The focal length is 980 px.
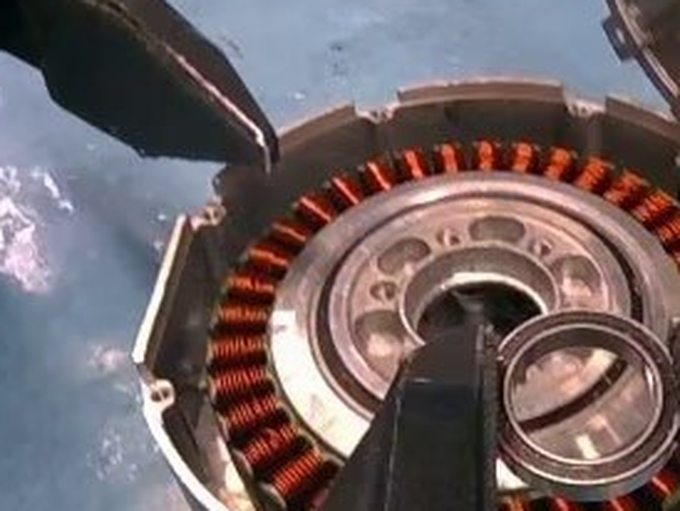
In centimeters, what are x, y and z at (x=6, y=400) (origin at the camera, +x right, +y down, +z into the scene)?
(-5.8, 2.6, 18.3)

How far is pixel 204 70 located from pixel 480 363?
0.073m

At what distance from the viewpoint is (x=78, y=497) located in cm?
16.7

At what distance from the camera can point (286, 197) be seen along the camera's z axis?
0.553 feet

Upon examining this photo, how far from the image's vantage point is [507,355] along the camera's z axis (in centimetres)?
10.8

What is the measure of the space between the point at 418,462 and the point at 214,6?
20.9 centimetres

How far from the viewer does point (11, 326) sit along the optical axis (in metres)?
0.195

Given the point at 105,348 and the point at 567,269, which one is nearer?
the point at 567,269

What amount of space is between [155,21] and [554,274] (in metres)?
0.070

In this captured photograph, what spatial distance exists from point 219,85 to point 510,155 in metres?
0.054

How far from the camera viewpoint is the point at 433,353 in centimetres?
9.4

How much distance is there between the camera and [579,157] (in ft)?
0.555

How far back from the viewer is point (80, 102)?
174 millimetres

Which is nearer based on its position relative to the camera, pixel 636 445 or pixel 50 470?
pixel 636 445

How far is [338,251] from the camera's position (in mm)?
155

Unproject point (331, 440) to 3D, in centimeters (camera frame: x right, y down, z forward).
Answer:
(-0.1, 2.4, 13.1)

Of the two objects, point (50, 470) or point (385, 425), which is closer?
point (385, 425)
